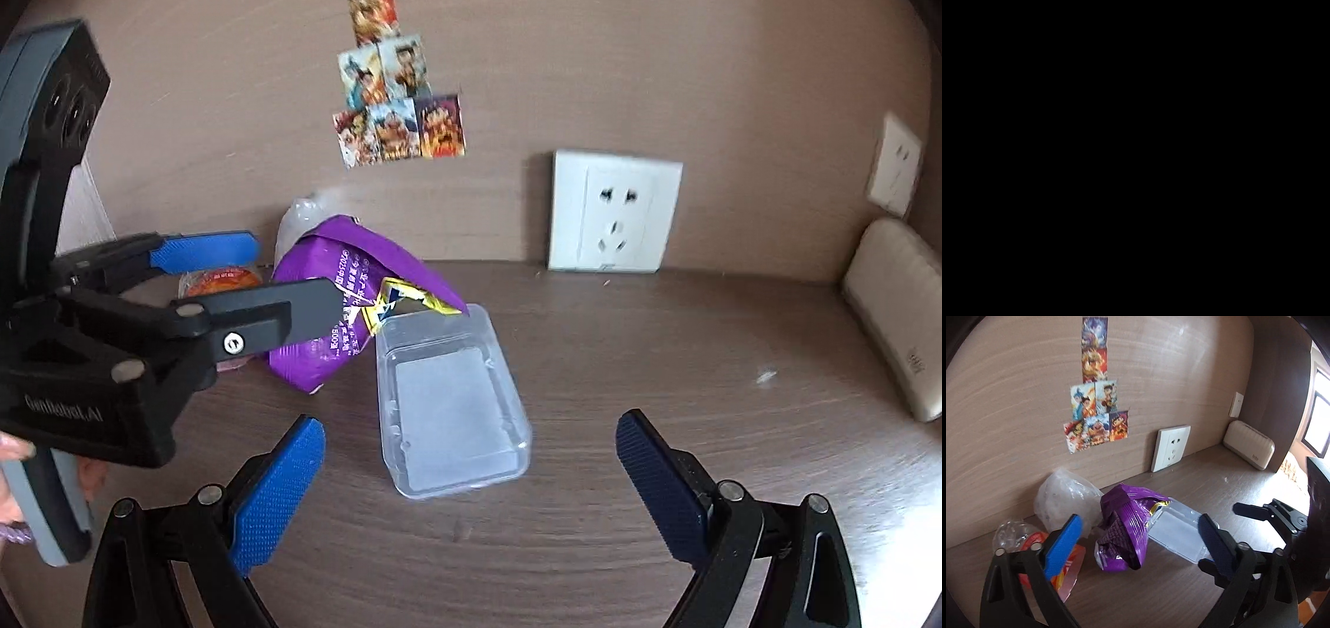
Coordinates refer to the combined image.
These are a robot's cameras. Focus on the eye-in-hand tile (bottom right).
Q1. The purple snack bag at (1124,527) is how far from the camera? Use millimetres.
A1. 111 millimetres

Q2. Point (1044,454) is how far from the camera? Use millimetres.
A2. 142 millimetres

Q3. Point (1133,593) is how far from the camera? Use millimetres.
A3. 122 millimetres

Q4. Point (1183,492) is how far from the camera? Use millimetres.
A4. 247 millimetres

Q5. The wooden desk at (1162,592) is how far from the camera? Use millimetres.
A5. 124 millimetres

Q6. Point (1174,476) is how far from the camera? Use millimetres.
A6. 277 millimetres

